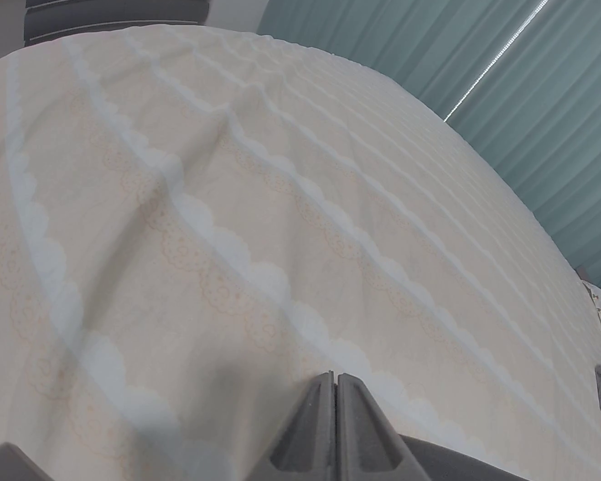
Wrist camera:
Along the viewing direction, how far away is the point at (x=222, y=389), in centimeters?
8.3 centimeters
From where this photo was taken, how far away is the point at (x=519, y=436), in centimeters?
10.4 centimeters
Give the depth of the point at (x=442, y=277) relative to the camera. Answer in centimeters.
17.9 centimeters
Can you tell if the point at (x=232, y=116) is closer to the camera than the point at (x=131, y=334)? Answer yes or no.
no
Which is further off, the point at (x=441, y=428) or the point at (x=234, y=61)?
the point at (x=234, y=61)
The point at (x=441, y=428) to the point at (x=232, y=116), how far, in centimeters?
27.8 centimeters
